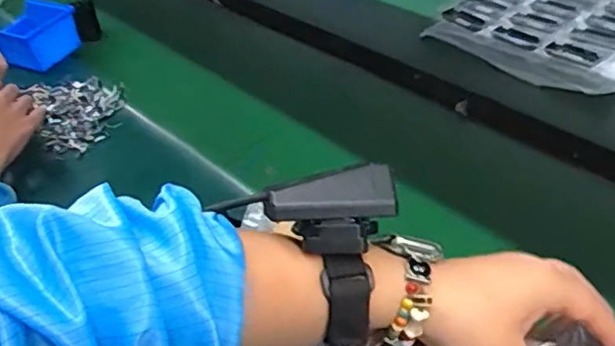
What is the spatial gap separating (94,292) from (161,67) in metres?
0.789

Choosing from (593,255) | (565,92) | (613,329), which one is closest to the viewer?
(613,329)

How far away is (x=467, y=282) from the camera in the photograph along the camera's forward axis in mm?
336

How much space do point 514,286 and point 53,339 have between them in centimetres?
23.7

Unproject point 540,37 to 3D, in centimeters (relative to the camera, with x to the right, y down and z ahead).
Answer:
(36.1, -21.1, 94.7)

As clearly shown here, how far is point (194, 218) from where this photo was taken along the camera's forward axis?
0.997 feet

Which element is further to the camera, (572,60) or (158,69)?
(158,69)

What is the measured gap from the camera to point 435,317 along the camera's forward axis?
0.332m

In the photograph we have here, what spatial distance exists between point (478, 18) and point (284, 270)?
0.814 m

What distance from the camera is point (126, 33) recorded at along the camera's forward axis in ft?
3.486

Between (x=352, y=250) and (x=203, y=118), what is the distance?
689mm

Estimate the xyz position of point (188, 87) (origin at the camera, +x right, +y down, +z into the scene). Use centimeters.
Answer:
(-19.6, -14.1, 99.3)

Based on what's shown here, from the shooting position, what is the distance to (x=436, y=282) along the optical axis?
0.333 meters

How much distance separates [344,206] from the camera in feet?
1.064

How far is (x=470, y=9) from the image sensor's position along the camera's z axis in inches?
40.81

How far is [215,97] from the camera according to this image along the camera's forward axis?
3.230ft

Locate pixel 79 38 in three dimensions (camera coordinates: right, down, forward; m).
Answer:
(-0.390, -0.231, 1.026)

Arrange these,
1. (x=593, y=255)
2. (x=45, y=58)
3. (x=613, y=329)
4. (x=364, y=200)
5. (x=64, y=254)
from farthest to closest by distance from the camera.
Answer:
(x=45, y=58), (x=593, y=255), (x=613, y=329), (x=364, y=200), (x=64, y=254)

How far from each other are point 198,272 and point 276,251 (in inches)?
2.03

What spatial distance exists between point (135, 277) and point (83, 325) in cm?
3.0

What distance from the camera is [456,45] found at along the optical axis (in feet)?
3.204

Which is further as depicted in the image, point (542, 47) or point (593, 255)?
point (542, 47)
